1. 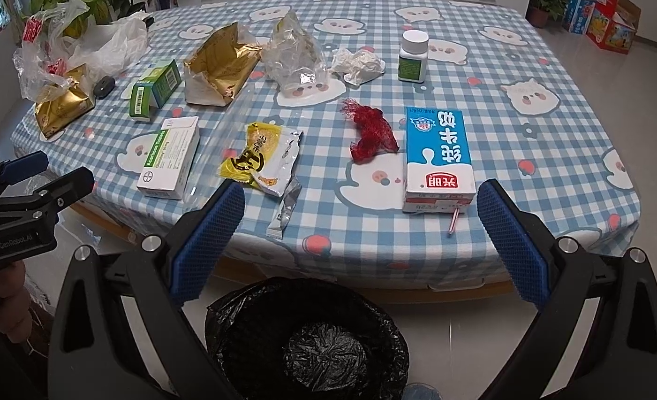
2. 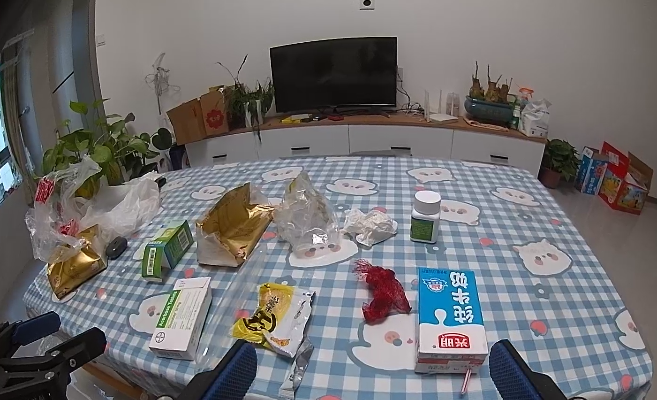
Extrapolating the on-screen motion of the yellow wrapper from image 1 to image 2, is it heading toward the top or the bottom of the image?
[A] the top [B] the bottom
B

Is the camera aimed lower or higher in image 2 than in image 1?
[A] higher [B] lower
A

